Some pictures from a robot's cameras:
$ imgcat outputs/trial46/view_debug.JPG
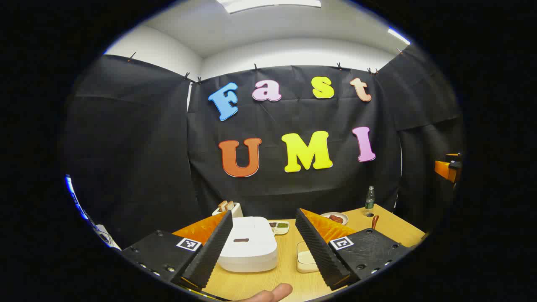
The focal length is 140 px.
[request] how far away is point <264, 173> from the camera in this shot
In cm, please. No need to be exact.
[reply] approximately 93 centimeters
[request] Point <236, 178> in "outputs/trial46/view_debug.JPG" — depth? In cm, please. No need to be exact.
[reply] approximately 95 centimeters
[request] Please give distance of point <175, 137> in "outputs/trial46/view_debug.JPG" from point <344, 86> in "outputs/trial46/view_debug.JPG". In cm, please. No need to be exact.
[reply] approximately 152 centimeters
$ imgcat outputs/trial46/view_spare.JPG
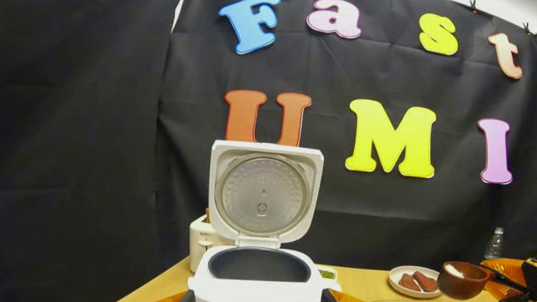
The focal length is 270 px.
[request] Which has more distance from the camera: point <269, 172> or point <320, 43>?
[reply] point <320, 43>
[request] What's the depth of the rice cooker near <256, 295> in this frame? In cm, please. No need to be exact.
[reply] approximately 30 centimeters
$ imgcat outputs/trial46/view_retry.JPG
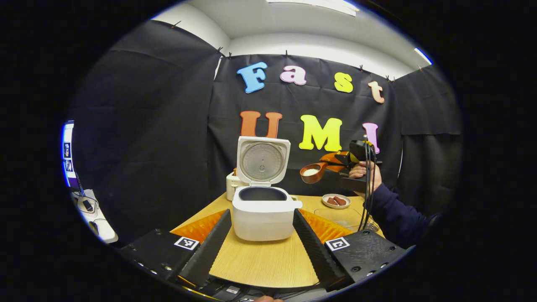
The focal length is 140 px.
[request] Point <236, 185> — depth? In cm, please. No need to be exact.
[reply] approximately 66 centimeters
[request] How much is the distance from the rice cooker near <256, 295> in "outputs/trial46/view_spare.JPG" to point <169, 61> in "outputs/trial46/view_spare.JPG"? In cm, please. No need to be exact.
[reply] approximately 111 centimeters
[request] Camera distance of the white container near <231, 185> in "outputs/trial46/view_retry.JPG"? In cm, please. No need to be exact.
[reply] approximately 67 centimeters
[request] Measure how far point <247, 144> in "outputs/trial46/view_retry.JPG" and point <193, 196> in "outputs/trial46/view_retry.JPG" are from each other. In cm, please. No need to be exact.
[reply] approximately 71 centimeters
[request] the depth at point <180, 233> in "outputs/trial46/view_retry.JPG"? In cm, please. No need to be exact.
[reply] approximately 7 centimeters
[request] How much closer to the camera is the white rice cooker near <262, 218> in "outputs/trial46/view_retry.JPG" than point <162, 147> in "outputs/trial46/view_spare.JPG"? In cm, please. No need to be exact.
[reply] 68 centimeters
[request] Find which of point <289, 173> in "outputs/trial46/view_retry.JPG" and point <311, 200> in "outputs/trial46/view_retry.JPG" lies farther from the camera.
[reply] point <289, 173> in "outputs/trial46/view_retry.JPG"
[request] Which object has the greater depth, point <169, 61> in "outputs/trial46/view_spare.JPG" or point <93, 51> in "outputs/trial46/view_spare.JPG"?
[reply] point <169, 61> in "outputs/trial46/view_spare.JPG"
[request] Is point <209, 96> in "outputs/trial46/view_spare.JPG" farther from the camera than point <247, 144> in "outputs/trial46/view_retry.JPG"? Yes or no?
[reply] yes
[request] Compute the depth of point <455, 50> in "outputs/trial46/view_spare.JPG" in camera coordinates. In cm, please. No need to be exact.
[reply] approximately 89 centimeters
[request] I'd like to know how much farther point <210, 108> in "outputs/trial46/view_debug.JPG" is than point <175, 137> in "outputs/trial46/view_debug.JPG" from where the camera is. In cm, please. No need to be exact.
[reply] approximately 18 centimeters
